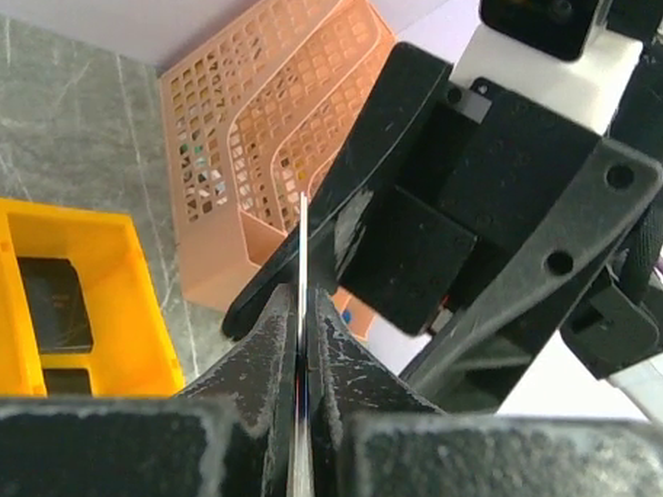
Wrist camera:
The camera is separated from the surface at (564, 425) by 34 millimetres.
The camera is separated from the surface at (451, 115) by 211 millimetres.
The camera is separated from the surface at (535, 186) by 198 millimetres.
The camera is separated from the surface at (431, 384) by 166 millimetres.
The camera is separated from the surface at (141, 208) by 586 millimetres.
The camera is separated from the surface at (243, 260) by 550 millimetres.
